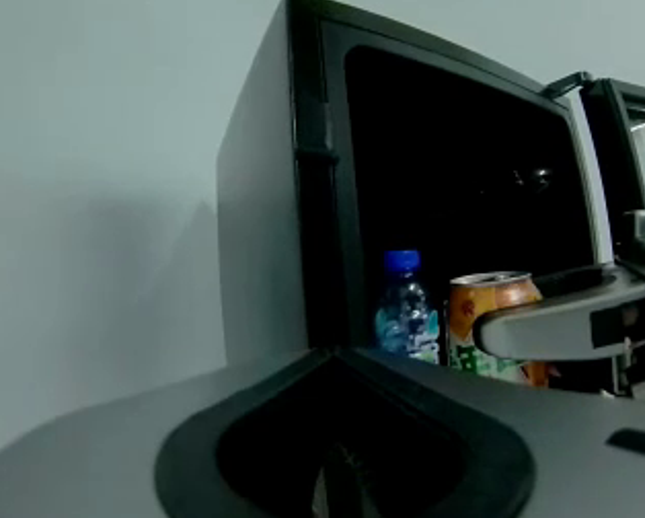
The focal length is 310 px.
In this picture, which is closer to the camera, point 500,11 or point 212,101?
point 212,101

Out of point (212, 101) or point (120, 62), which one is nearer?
point (120, 62)

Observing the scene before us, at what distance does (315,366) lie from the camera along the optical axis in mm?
106

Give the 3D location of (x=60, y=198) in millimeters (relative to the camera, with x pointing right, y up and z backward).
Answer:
(-269, 49, -258)

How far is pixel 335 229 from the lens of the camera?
146 mm

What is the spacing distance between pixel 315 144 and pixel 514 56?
34.98 inches

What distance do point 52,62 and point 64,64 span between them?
1.5 centimetres

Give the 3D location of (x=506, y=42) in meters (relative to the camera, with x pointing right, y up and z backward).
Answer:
(0.528, 0.579, -0.652)

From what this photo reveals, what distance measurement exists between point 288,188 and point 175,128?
0.38 m

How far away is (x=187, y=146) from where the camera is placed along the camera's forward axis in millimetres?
448

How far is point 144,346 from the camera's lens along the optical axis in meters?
0.37

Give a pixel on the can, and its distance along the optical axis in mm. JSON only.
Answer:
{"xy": [469, 301], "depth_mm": 196}

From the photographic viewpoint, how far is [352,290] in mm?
150

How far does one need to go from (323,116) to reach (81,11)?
366mm

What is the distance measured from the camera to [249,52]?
0.63 metres

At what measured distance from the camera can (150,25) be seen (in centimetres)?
33.9

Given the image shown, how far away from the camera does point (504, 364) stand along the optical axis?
0.18 metres
